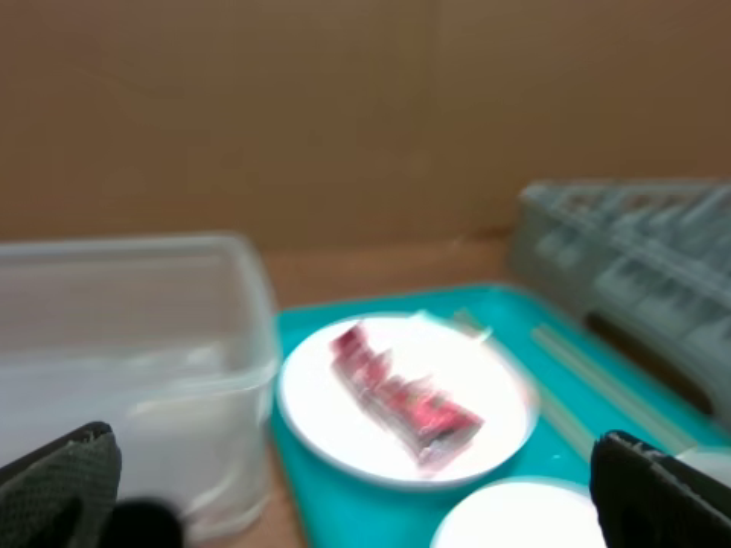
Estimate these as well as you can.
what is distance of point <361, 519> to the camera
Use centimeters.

29.0 centimeters.

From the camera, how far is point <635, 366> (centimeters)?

46.4 centimeters.

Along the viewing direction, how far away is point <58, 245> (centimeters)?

35.1 centimeters.

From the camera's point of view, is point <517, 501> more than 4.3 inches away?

Yes.

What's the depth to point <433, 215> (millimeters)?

696 millimeters.

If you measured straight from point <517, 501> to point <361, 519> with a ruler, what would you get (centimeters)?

9.1 centimeters.

